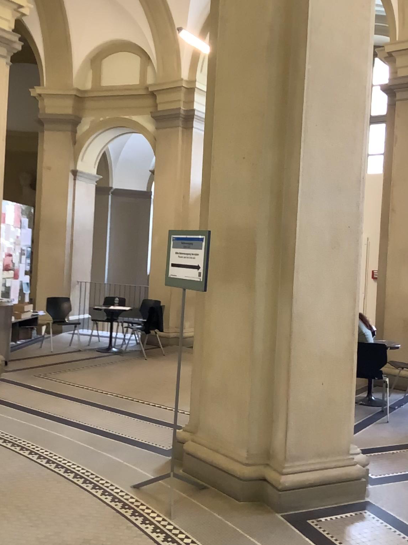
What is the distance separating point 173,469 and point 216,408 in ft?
1.80

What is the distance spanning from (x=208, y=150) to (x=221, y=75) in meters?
0.58

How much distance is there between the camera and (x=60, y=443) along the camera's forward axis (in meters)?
4.76

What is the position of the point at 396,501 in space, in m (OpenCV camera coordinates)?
(1.32, 1.57, 3.95)

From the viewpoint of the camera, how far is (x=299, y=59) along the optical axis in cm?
379

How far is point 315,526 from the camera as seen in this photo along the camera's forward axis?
355cm

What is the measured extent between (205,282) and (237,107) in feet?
4.26

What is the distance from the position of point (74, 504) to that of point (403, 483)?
238cm

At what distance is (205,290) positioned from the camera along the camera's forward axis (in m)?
4.17

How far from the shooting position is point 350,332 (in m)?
4.09

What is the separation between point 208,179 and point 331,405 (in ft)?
6.19

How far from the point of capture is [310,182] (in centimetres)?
385

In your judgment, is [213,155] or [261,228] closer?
[261,228]

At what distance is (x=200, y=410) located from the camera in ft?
14.2

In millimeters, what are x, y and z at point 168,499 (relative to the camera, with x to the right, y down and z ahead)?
(-236, 1490, 3807)

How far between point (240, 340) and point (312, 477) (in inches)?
40.9

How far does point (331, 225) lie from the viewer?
3.96 m

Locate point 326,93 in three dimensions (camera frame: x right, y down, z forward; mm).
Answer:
(844, -1230, 3895)

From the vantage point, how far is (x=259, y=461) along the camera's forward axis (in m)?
4.00
